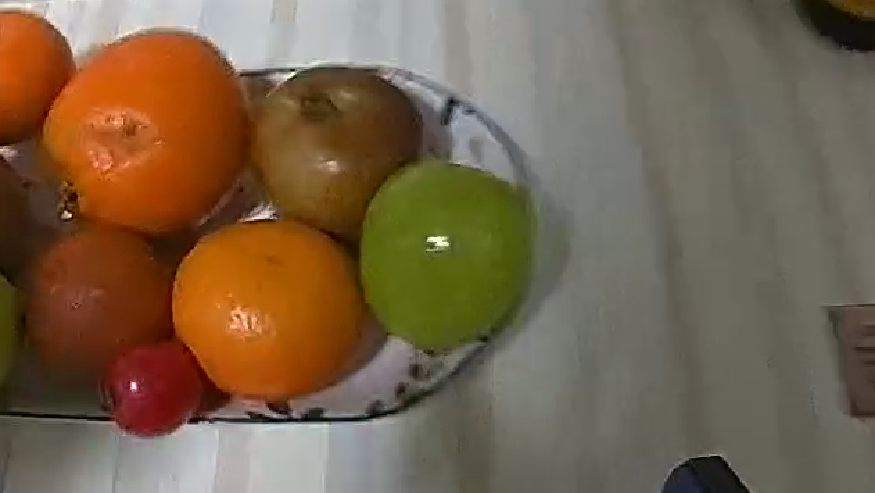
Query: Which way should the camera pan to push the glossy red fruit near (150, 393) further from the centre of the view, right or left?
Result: right
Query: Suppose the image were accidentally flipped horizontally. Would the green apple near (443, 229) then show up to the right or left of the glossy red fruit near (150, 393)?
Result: left
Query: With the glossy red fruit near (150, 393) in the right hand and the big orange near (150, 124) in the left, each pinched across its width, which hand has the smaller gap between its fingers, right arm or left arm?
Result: right arm
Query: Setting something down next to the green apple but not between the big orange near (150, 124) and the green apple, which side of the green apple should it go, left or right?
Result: right
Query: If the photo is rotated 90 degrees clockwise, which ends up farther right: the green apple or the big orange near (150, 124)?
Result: the big orange
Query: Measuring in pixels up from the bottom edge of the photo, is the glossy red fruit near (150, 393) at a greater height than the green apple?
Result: no
